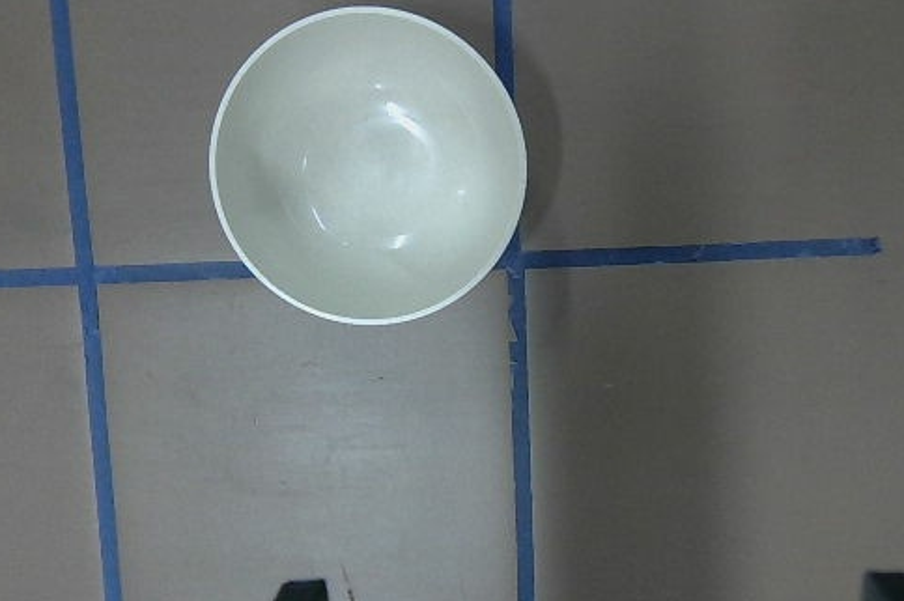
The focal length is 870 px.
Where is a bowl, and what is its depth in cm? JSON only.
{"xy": [370, 148], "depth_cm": 47.6}
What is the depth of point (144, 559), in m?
0.505
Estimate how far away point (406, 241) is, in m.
0.485
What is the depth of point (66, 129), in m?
0.478
